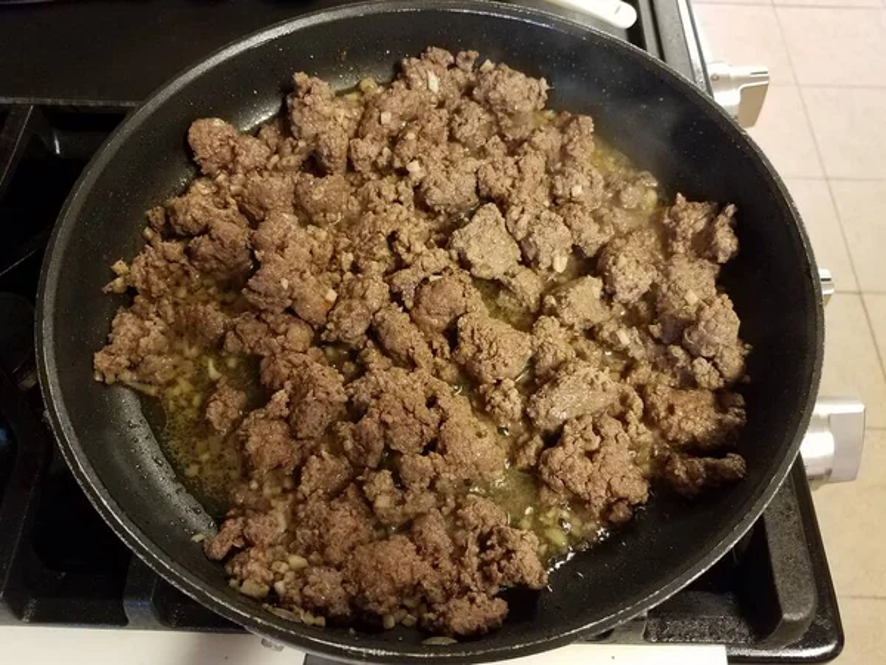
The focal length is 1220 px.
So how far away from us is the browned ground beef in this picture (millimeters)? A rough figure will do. Roughly 472 mm.
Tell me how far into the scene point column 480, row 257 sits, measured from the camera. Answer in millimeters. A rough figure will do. It's roughly 484 mm from the lens.
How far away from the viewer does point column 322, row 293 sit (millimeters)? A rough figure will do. About 477 mm from the camera.
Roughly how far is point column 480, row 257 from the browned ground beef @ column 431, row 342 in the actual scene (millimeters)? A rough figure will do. It comes to 40 mm.
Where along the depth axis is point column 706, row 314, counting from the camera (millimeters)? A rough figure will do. 462 mm or so.
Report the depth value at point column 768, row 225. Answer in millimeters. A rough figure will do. Depth: 472 mm.
